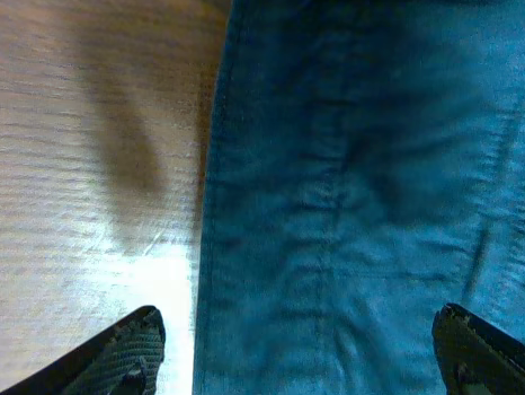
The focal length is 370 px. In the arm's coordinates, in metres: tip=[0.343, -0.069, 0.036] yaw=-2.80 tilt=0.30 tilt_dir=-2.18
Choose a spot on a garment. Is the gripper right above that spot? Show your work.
Garment: pixel (434, 156)
Where the gripper would land: (269, 252)
Error right in the image ≈ 0.064 m
Error up in the image ≈ 0.034 m
Image right, in the arm's axes = (cos(yaw), sin(yaw)) = (cos(-2.80), sin(-2.80)) = (-0.942, -0.335)
Image up, in the arm's axes = (-sin(yaw), cos(yaw)) = (0.335, -0.942)
Move = error right * image right + error up * image up = 0.064 * (-0.942, -0.335) + 0.034 * (0.335, -0.942) = (-0.049, -0.053) m
Target = tip + move = (0.343, -0.069) + (-0.049, -0.053) = (0.294, -0.122) m
Length of the move = sqrt((-0.049)^2 + (-0.053)^2) = 0.072 m
Lined up (within 0.02 m)? 0.072 >= 0.02, so no
